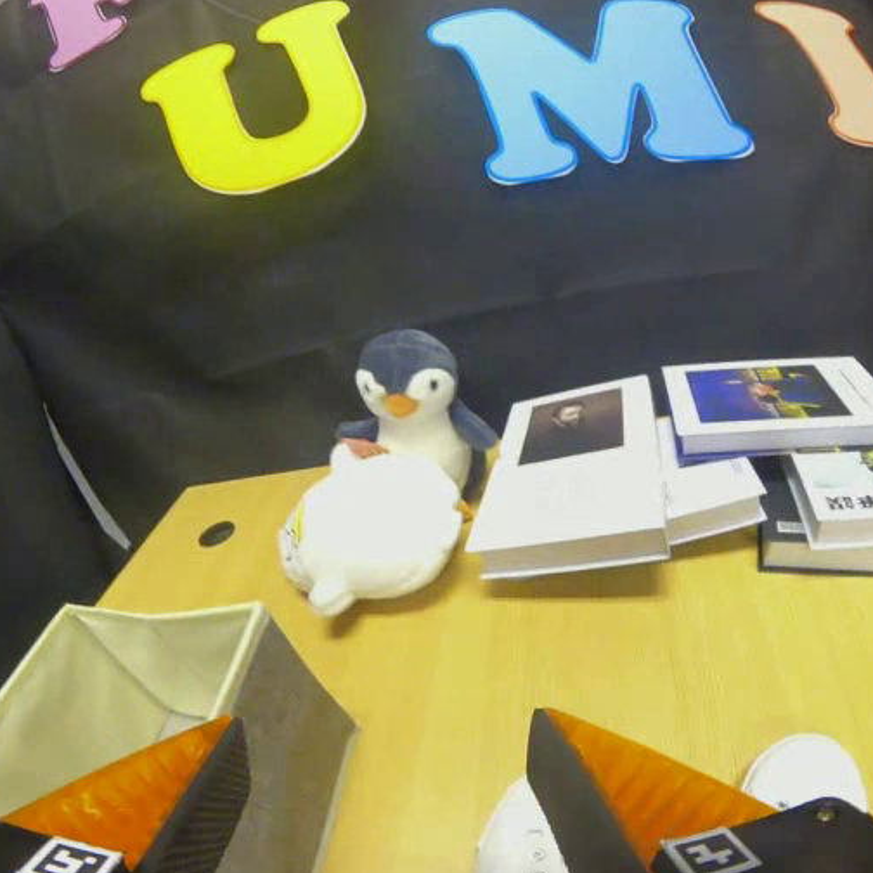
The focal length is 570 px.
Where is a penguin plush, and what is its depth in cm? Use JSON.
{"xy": [418, 423], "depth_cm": 58.0}
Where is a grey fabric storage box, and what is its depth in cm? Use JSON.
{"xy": [127, 674], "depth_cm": 42.7}
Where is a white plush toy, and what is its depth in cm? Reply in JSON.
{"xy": [373, 527], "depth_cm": 50.5}
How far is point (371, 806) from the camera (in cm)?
35.7
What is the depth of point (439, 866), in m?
0.30
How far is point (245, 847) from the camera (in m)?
0.25
